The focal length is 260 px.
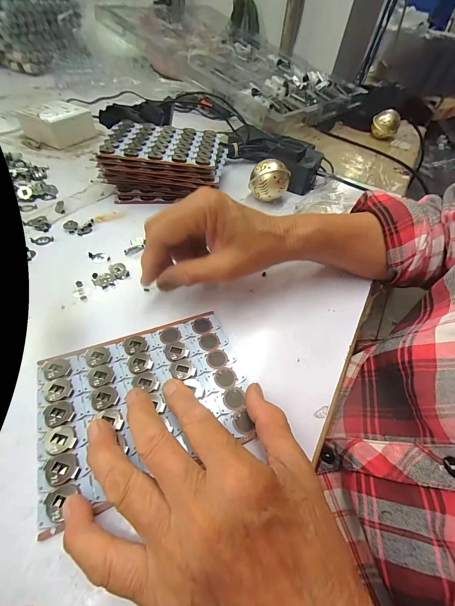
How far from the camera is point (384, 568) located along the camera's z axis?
170 millimetres

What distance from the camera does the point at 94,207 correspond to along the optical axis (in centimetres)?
35.4

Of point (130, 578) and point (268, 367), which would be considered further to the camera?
point (268, 367)

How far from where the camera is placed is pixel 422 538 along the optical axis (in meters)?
0.168

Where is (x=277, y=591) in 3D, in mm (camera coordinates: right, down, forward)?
(21, 123, 112)

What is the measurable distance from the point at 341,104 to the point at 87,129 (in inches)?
21.68

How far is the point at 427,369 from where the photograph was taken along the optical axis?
0.645 feet

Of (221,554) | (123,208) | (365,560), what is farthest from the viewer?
(123,208)

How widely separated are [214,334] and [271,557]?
15.4 centimetres

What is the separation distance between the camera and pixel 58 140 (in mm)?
445

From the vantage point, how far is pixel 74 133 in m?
0.453

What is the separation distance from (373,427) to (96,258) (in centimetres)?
31.9

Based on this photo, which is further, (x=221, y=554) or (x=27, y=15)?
(x=27, y=15)

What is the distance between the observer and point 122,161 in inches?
12.96

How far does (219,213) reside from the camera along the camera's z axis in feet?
0.653

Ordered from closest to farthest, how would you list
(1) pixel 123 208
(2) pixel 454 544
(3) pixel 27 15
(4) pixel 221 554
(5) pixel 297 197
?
(4) pixel 221 554, (2) pixel 454 544, (1) pixel 123 208, (5) pixel 297 197, (3) pixel 27 15

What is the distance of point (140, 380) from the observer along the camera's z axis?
0.205 meters

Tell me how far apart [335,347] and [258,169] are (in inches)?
10.24

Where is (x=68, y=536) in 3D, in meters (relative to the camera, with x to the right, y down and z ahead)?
(-0.081, 0.119, 0.134)

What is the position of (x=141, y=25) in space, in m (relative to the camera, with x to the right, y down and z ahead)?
(-0.212, -0.687, 0.652)

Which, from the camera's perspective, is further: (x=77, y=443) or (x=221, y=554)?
(x=77, y=443)

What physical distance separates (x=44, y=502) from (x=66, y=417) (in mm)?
47

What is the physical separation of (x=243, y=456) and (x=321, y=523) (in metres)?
0.050
